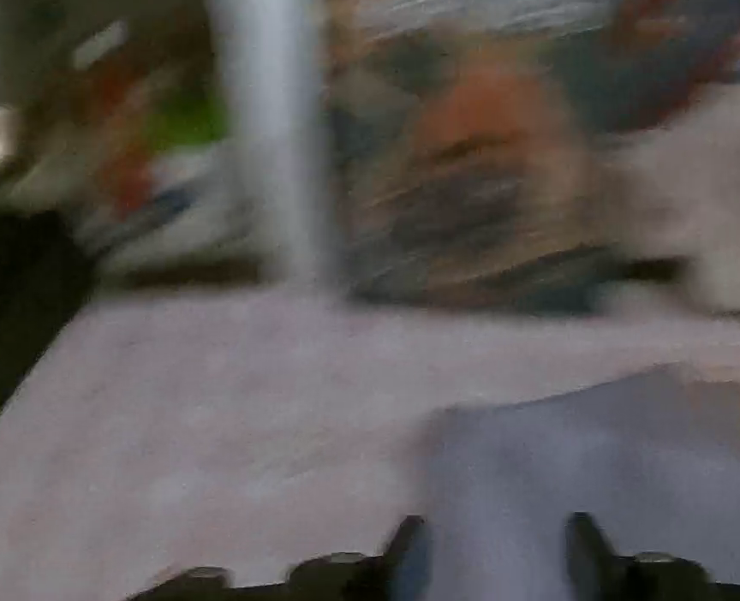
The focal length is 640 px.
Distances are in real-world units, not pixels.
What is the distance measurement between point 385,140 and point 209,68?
1.006 feet

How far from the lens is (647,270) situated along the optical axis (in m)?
0.395

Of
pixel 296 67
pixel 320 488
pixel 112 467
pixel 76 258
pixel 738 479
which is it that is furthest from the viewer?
pixel 76 258

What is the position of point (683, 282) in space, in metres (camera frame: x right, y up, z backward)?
(0.200, 0.015, -0.378)

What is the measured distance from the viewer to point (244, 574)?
25.0 cm

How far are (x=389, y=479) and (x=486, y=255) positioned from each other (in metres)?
0.151

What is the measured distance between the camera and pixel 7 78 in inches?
24.88

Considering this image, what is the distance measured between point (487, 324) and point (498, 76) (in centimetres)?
14.7

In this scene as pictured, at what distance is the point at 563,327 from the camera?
36.7 centimetres

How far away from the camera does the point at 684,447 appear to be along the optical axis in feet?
0.853

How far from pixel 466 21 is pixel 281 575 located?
298mm

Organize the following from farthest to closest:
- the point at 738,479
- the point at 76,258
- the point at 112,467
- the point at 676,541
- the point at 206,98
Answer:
the point at 206,98 → the point at 76,258 → the point at 112,467 → the point at 738,479 → the point at 676,541

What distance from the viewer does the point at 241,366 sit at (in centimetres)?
38.0

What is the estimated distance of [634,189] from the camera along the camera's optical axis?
1.226ft

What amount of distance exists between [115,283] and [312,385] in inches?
9.60

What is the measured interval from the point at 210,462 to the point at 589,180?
0.829ft

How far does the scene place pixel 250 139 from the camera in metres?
0.403

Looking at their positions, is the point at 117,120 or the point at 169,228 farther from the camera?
the point at 169,228

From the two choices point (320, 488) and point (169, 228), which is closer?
point (320, 488)

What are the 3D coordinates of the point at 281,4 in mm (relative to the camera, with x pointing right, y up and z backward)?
(-59, 177, -355)

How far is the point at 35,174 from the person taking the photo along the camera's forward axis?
525 mm

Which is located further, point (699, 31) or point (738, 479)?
point (699, 31)

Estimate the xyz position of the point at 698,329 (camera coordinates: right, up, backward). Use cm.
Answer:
(19.6, -1.4, -34.9)
